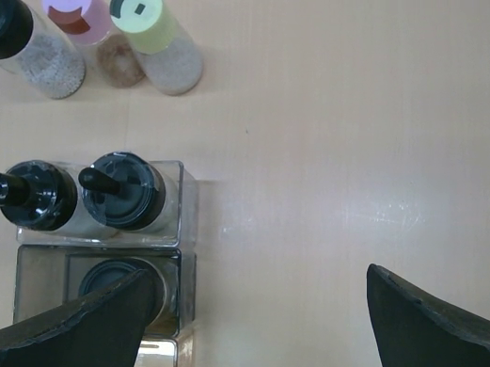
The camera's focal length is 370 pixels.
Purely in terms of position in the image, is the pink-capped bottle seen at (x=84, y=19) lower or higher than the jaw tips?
Higher.
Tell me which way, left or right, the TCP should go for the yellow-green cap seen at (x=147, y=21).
Left.
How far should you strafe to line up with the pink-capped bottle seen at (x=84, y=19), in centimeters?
16 centimeters to the left.
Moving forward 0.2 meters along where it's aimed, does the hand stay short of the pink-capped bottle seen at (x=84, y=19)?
Yes.
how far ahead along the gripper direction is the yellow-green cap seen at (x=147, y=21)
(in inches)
10 inches.
